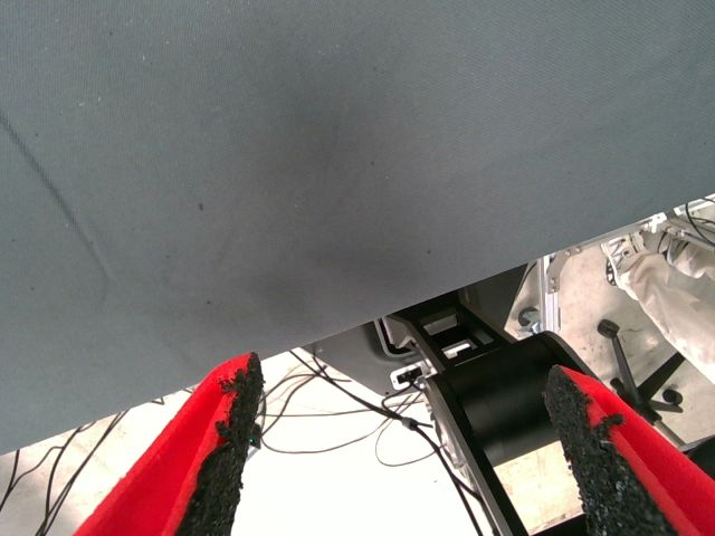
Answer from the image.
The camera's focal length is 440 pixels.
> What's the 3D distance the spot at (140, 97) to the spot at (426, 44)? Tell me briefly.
About 0.107 metres.
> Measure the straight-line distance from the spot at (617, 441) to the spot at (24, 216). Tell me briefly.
My estimate is 0.199 metres.
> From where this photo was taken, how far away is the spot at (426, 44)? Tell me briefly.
Close to 0.165 metres.
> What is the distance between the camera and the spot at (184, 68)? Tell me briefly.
Close to 0.152 metres.
